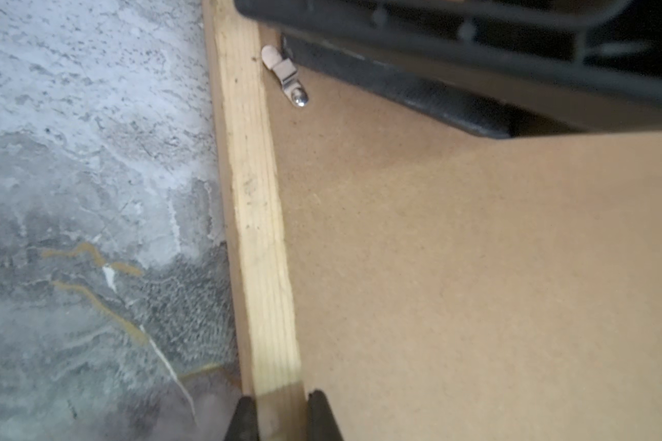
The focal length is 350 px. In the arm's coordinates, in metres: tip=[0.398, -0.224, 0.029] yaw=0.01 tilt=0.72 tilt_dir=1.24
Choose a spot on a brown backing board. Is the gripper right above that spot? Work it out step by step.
Brown backing board: at (538, 291)
Going straight down, the gripper lands at: (278, 416)
Offset right in the picture ≈ 0.106 m
Offset up in the picture ≈ 0.031 m
Picture right, in the arm's axes = (cos(yaw), sin(yaw)) = (cos(0.01), sin(0.01)) = (1.000, 0.010)
Picture up, in the arm's axes = (-sin(yaw), cos(yaw)) = (-0.010, 1.000)
Move = offset right × picture right + offset up × picture up = 0.106 × (1.000, 0.010) + 0.031 × (-0.010, 1.000) = (0.106, 0.032) m
Goal = tip + move = (0.398, -0.224) + (0.106, 0.032) = (0.504, -0.192) m
Distance to move = √(0.106² + 0.032²) = 0.111 m
Lined up (within 0.02 m)? 0.111 ≥ 0.02, so no
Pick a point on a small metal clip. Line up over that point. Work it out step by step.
Small metal clip: at (282, 67)
Going straight down, the gripper lands at: (278, 416)
Offset right in the picture ≈ 0.003 m
Offset up in the picture ≈ 0.101 m
Picture right, in the arm's axes = (cos(yaw), sin(yaw)) = (cos(0.01), sin(0.01)) = (1.000, 0.010)
Picture up, in the arm's axes = (-sin(yaw), cos(yaw)) = (-0.010, 1.000)
Move = offset right × picture right + offset up × picture up = 0.003 × (1.000, 0.010) + 0.101 × (-0.010, 1.000) = (0.002, 0.101) m
Goal = tip + move = (0.398, -0.224) + (0.002, 0.101) = (0.400, -0.123) m
Distance to move = √(0.002² + 0.101²) = 0.101 m
Lined up before the move (within 0.02 m)? 0.101 ≥ 0.02, so no
